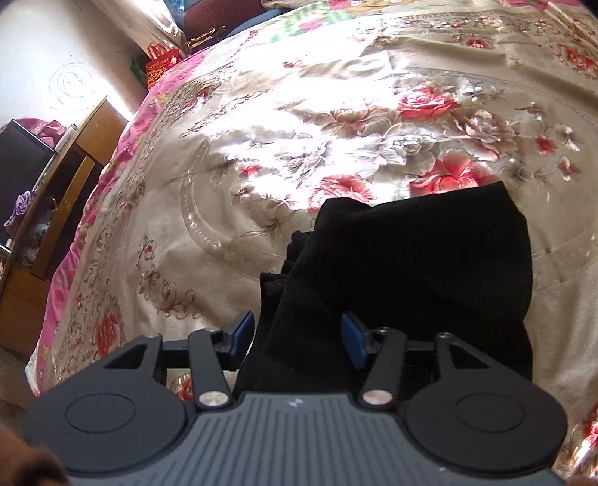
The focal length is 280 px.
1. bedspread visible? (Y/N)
Y
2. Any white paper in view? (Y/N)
N
